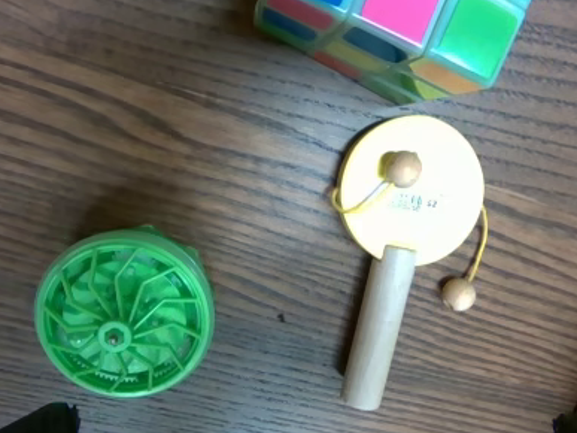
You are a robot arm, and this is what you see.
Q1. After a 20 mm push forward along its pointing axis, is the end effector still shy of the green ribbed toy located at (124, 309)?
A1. yep

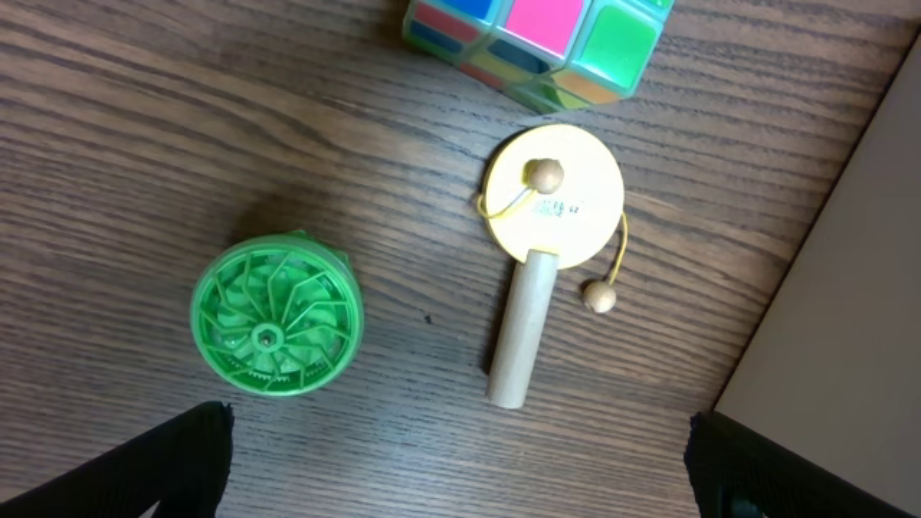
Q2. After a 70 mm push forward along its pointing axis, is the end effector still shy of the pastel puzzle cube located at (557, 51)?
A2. nope

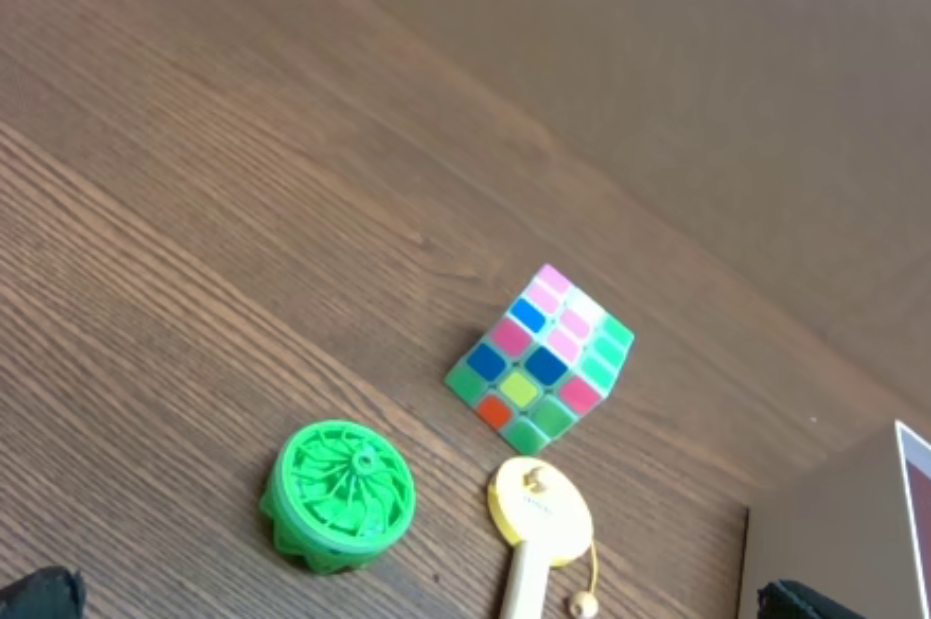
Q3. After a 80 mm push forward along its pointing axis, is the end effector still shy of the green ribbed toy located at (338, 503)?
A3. yep

